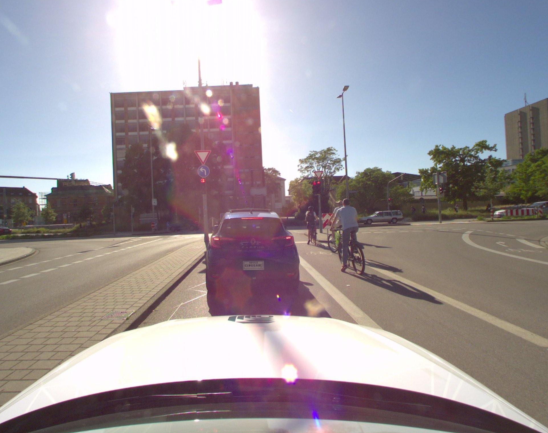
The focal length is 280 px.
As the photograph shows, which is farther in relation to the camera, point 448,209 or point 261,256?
point 448,209

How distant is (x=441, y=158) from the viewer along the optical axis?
4977 centimetres

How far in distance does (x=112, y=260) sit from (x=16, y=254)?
7802 mm

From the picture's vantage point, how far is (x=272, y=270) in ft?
16.4

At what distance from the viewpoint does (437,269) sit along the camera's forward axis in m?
7.44

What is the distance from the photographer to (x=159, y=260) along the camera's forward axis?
819cm

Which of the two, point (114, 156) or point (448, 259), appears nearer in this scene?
point (448, 259)

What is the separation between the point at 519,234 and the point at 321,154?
195 feet

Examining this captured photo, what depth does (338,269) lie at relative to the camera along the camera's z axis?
7.33 m

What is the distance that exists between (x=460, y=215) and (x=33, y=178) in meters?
47.5

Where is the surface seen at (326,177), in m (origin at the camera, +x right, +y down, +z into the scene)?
(12.02, -9.22, 67.71)

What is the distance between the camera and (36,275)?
7081 millimetres

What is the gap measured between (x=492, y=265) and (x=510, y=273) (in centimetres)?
94

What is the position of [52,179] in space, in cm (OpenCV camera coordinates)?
(-1981, -324, 2276)

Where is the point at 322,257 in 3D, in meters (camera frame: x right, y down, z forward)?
(1.48, 1.31, 9.20)

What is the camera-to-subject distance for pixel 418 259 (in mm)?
8777

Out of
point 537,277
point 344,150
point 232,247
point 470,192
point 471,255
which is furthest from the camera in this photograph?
point 470,192

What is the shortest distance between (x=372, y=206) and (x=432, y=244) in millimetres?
37426

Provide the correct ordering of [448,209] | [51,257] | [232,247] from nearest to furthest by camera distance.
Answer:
[232,247] → [51,257] → [448,209]

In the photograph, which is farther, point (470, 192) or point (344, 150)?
point (470, 192)

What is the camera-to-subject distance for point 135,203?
44626 millimetres

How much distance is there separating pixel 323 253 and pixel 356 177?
40045mm

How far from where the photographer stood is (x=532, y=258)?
350 inches
